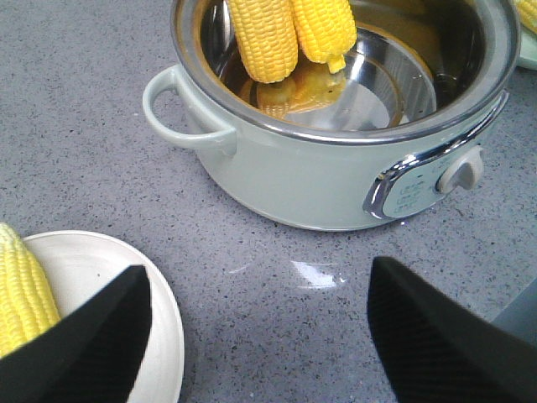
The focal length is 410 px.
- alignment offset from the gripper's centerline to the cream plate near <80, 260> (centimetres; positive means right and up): -13.8, -10.6
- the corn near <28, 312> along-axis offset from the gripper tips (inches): 5.0
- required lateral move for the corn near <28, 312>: left
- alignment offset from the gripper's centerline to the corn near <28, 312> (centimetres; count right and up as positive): -14.9, -10.7
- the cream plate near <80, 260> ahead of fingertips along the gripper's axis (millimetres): 187
